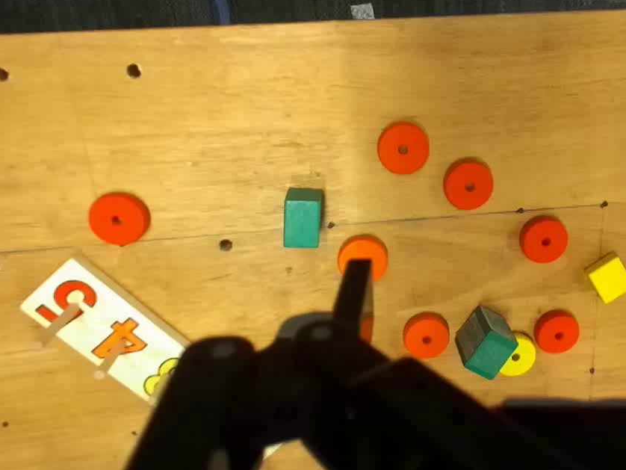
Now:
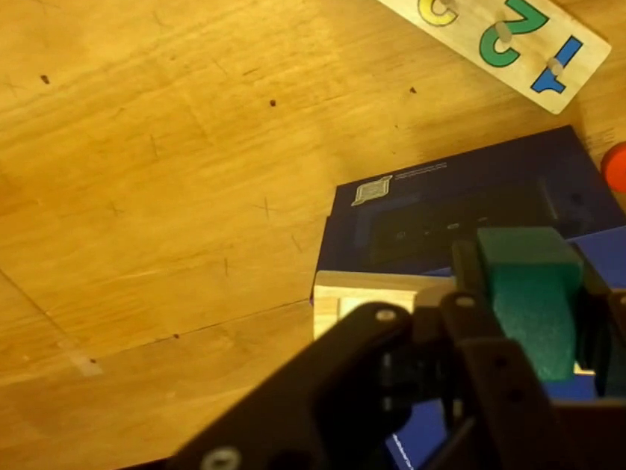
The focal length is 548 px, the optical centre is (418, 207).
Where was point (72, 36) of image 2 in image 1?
out of view
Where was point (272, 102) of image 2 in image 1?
[4, 423]
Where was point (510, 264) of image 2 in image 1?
moved
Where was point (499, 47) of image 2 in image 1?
hidden
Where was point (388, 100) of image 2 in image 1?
[111, 437]
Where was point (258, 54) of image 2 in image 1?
[2, 387]
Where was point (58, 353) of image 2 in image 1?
out of view
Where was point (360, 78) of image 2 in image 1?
[89, 417]
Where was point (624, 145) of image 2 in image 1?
out of view
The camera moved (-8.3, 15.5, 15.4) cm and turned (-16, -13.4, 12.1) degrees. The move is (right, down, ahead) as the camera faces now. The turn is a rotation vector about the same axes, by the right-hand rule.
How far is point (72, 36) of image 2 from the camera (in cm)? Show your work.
In image 1: out of view, so can't triangulate
Depth by eye ~ 33.4 cm
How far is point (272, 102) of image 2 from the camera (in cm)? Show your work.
In image 1: (4, 423)
Lens distortion: small
Without the rotation = (4, 423) rotated by (16, 13.4, -12.1) degrees = (227, 299)
Disparity in y = 299 - 102 = 197 px
Pixels from centre = 299 - 207 = 92 px
Depth = (focal length * move down - pixels from centre * move ahead) / disparity = (548 * 15.5 - 92 * 15.4) / 197 = (8494 - 1416.8) / 197 = 7077.2 / 197 = 35.9 cm
